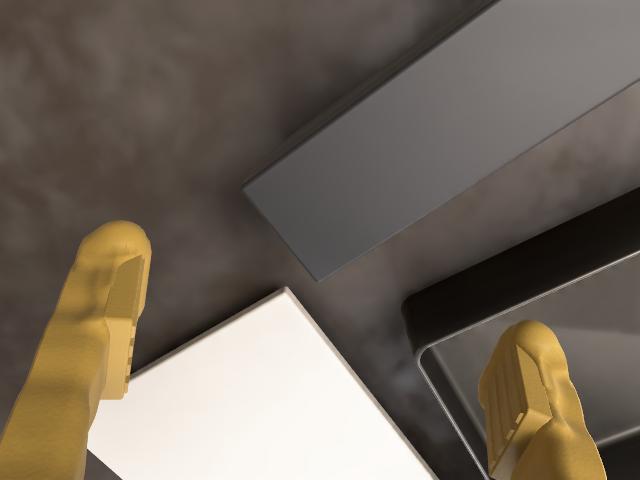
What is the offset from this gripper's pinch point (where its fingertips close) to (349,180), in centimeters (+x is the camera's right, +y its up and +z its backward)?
(1.0, 4.5, -4.8)

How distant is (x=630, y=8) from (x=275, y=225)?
0.149 meters

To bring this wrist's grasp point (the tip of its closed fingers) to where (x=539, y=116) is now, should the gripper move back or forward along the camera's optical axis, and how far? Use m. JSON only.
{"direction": "forward", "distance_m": 0.037}

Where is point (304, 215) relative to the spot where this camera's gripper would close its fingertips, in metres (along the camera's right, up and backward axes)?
(-0.008, 0.031, -0.054)

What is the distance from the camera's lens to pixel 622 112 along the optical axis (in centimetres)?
24.2

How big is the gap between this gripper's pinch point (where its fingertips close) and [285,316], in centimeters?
14.4

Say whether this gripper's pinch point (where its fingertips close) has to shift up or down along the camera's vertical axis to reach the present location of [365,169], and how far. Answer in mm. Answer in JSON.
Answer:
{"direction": "up", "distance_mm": 49}

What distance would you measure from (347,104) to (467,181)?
0.186 ft

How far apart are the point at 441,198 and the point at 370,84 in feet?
0.178

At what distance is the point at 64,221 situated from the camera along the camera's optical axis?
10.73 inches

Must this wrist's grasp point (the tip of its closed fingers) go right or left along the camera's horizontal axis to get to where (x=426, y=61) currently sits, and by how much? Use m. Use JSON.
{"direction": "right", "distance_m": 0.037}

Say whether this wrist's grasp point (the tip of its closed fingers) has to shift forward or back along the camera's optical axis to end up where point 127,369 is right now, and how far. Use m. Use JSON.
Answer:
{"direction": "back", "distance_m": 0.037}

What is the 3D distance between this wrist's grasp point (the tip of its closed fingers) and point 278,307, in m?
0.141

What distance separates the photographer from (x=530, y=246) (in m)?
0.260

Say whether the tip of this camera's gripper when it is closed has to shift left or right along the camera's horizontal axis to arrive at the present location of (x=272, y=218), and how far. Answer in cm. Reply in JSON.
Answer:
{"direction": "left", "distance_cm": 2.1}

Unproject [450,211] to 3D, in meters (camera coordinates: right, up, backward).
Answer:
(0.076, 0.017, -0.265)

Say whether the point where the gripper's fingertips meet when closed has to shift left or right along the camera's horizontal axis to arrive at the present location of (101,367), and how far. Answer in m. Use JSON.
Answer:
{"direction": "left", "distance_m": 0.043}

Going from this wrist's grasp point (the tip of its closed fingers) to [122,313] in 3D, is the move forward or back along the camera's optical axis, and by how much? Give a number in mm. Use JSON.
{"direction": "back", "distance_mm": 42}

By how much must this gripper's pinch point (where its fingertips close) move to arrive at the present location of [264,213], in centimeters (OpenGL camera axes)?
(-2.4, 3.2, -5.4)

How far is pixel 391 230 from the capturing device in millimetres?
190
